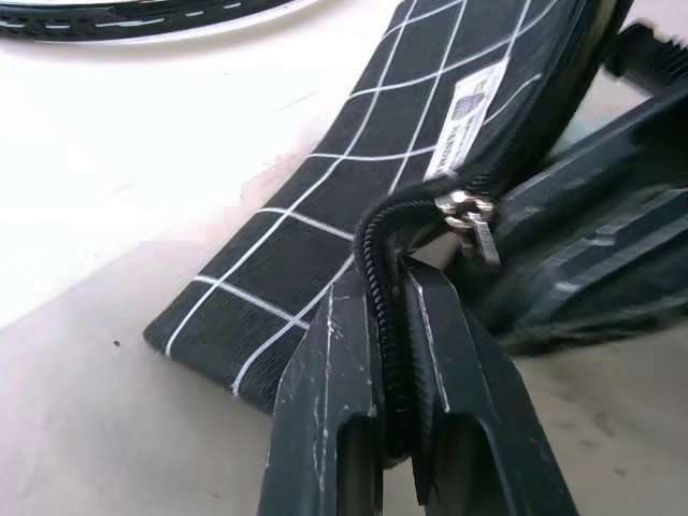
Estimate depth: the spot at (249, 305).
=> 12.9 cm
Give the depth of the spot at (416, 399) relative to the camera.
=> 6.6 cm
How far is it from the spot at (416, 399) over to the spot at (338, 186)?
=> 9.5 cm
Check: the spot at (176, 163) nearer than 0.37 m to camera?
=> yes
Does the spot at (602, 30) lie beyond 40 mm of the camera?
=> yes
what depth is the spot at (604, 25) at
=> 8.6 cm
